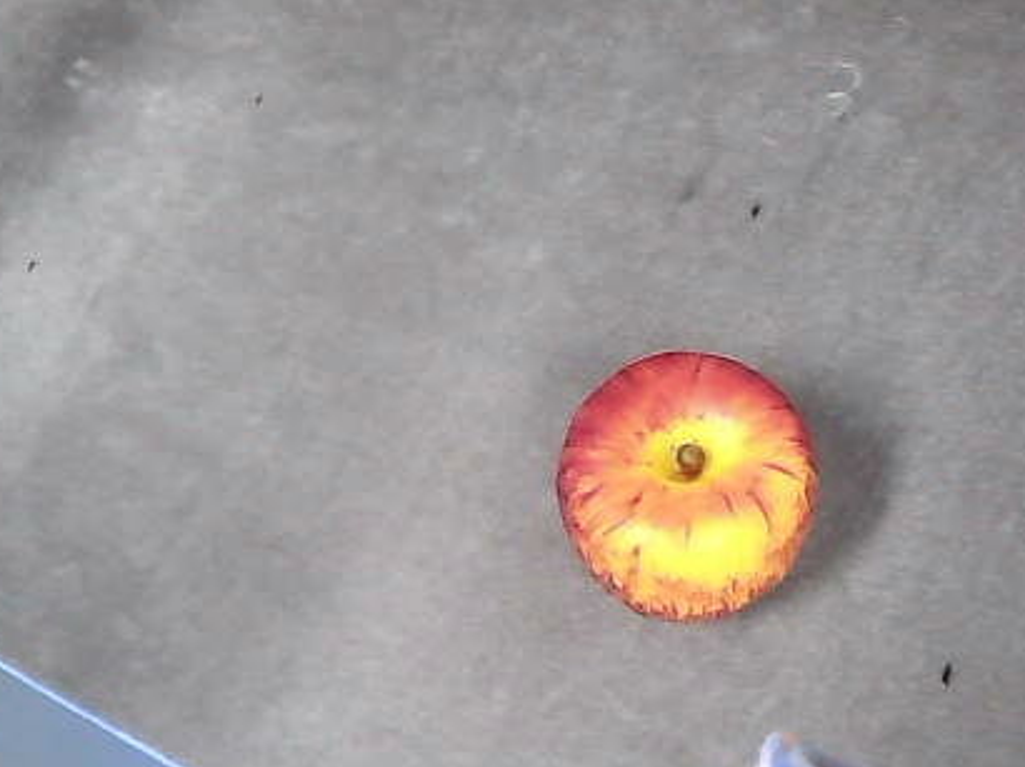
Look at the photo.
Q: How wide is the apple at (688, 470) from the gripper's point of view? No need to be exact. Answer in a sentence.
A: The true width of the apple at (688, 470) is 7 centimetres.
Q: what is distance of the apple at (688, 470) to the camera
No need to be exact. Answer in a sentence.
A: From the look of it, the apple at (688, 470) is 30 centimetres from the camera.
